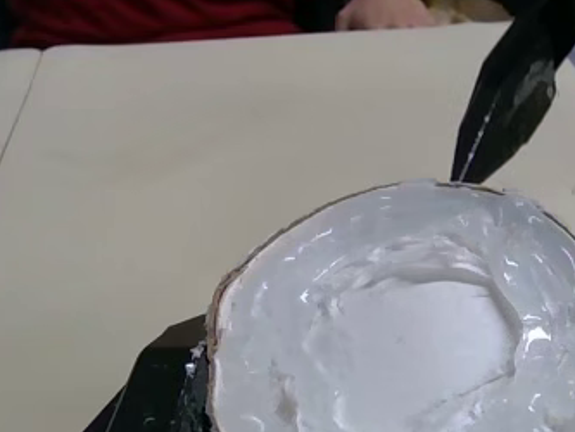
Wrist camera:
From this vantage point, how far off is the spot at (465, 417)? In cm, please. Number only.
6.7
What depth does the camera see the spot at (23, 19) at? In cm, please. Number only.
89.3
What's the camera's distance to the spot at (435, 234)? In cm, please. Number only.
8.4
